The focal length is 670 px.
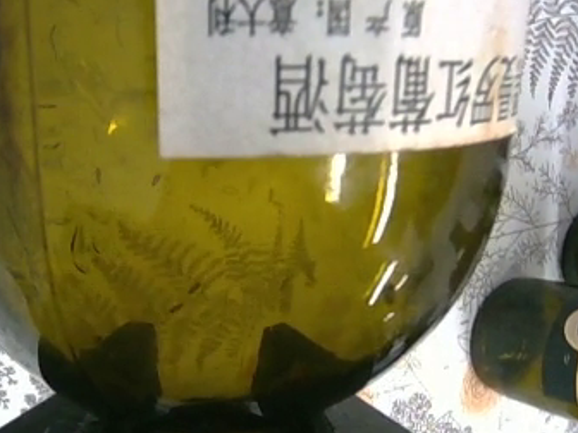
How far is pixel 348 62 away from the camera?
0.063 meters

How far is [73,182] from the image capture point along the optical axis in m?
0.059

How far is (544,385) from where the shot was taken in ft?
1.218

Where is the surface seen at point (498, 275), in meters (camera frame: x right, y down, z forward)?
(0.124, 0.036, 0.415)

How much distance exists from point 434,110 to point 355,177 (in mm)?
10

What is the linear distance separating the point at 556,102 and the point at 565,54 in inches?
1.14

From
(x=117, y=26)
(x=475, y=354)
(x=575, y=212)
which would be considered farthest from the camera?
(x=575, y=212)

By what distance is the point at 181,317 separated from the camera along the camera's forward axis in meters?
0.064

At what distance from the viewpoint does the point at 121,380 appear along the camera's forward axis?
67 millimetres

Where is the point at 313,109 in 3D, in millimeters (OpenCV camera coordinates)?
(2, -10, 62)

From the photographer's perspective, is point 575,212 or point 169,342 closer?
point 169,342

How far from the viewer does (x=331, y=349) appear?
0.073 meters

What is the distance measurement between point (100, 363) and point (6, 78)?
0.029 m

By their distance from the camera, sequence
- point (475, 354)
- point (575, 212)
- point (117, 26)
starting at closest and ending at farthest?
point (117, 26)
point (475, 354)
point (575, 212)

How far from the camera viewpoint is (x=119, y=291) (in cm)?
6.2

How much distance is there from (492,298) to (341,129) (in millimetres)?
366

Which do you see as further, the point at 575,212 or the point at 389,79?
the point at 575,212

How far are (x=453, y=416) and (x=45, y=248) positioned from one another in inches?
15.07

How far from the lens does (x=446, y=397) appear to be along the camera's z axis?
399 millimetres

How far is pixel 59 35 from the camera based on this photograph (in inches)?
2.15

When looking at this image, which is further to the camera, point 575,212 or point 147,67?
point 575,212

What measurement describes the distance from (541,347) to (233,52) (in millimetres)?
355

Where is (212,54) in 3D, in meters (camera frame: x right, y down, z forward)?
(-0.006, -0.013, 0.056)
